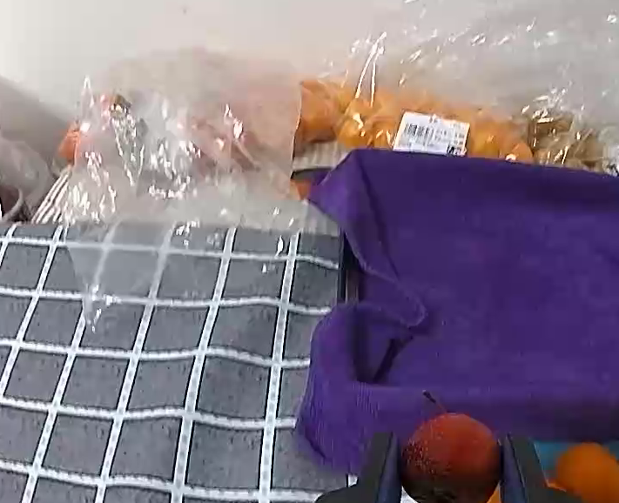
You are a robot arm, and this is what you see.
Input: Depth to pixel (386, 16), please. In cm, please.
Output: 43.1 cm
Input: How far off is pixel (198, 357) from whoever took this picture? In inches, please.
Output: 11.2 in
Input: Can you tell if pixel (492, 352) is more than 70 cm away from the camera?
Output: no
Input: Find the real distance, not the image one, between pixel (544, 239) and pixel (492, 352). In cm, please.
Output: 12.0 cm
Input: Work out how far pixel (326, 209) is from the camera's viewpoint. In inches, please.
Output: 13.7 in
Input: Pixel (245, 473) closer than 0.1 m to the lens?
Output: no
